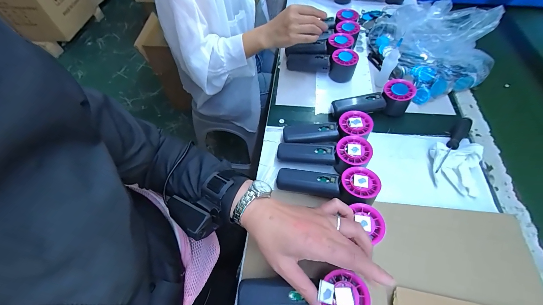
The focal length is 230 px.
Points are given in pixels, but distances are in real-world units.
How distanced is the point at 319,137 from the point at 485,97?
479 mm

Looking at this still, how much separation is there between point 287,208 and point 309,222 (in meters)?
0.03

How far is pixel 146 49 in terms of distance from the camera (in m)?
1.09

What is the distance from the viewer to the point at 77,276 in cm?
15.7

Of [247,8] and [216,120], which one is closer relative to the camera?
[247,8]

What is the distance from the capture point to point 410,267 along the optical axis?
35.9 cm

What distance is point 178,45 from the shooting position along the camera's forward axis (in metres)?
0.50

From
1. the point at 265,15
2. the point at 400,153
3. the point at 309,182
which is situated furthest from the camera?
the point at 265,15

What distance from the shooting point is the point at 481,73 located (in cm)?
51.0

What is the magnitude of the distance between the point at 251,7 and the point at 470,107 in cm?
54.5

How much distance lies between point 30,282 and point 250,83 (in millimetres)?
589

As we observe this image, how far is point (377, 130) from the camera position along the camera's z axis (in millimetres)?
460

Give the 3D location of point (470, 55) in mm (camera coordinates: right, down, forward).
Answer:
(422, -205, 484)

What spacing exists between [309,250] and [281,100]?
34.3cm

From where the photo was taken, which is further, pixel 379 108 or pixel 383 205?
pixel 379 108

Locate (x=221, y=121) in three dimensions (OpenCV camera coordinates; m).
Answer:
(-0.191, -0.117, 0.866)

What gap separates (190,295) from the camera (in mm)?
352

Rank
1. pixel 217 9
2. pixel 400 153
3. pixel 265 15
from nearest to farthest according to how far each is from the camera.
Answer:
pixel 400 153, pixel 217 9, pixel 265 15

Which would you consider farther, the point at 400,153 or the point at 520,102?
the point at 520,102

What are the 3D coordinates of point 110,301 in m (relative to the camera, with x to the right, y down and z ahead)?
(-0.123, 0.114, 0.175)

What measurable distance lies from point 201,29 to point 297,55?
0.22m

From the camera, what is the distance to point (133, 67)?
64.54 inches

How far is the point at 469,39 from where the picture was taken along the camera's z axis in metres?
0.49
